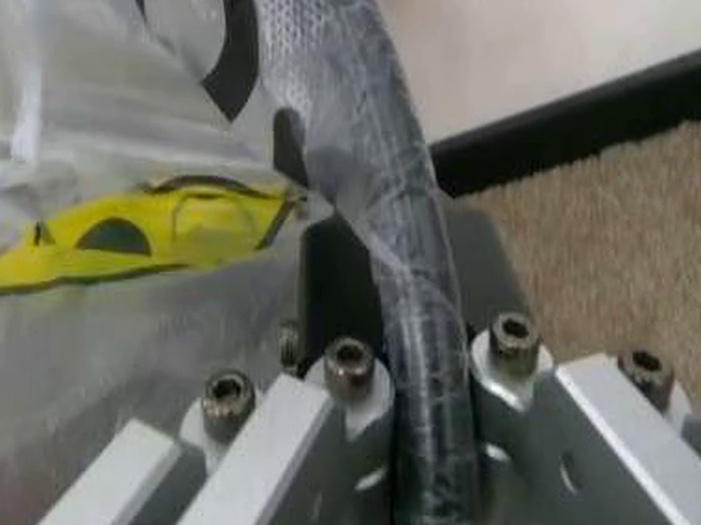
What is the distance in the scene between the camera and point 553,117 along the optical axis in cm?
48.4

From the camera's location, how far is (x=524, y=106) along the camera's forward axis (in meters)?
0.483

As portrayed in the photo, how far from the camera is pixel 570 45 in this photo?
1.469 ft

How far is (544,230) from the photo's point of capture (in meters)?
0.490

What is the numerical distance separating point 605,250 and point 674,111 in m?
0.100

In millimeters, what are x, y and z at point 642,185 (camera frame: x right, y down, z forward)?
(222, -45, 470)

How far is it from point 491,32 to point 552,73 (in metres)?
0.056

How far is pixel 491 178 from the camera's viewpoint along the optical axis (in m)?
0.523

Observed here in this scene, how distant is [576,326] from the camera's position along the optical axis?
0.443 m

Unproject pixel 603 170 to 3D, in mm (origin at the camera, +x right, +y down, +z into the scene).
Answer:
(201, -56, 490)

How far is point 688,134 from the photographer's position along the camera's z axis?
0.472m

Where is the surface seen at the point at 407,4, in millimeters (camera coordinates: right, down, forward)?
(41, -142, 435)

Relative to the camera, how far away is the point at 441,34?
449 millimetres

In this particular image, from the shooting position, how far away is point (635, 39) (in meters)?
0.440
